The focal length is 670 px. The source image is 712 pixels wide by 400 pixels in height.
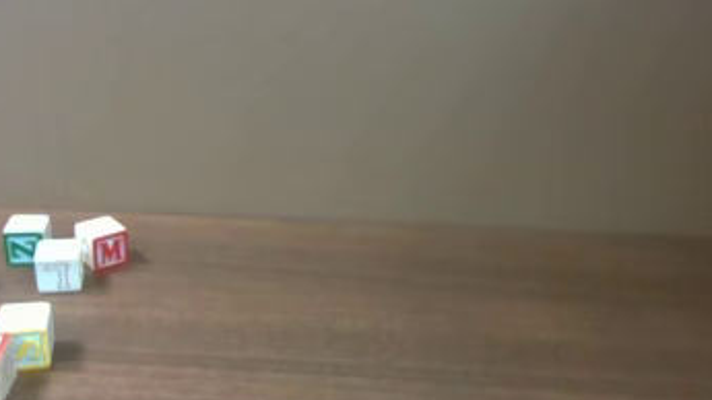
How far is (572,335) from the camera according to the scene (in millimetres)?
500

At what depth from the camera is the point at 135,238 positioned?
57.5 centimetres

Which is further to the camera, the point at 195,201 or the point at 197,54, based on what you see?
the point at 195,201

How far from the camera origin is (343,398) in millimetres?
405

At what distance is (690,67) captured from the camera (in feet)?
2.05

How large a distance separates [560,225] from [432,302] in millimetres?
216

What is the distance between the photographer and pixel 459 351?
46.5 cm

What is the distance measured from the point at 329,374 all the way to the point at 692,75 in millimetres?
446

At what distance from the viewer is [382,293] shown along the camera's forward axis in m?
0.53

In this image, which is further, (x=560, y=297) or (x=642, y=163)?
(x=642, y=163)

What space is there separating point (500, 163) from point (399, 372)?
0.28 meters

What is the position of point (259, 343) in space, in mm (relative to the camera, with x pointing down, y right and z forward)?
(98, -66, 452)

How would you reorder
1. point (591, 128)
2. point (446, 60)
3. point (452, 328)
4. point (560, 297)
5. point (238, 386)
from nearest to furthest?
point (238, 386) → point (452, 328) → point (560, 297) → point (446, 60) → point (591, 128)

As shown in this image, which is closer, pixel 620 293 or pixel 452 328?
pixel 452 328

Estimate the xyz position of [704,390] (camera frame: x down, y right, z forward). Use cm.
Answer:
(12.8, 23.3, 45.1)

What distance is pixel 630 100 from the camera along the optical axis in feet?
2.08

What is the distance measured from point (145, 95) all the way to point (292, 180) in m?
0.15

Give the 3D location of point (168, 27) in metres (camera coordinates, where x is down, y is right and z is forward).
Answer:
(-0.147, -0.160, 0.568)

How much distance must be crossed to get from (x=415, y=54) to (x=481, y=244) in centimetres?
18.5

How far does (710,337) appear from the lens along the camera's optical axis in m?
0.52

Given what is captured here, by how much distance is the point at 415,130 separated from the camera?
2.050 ft

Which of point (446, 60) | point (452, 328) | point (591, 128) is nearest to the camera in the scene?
point (452, 328)

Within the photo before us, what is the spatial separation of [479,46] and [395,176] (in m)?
0.14
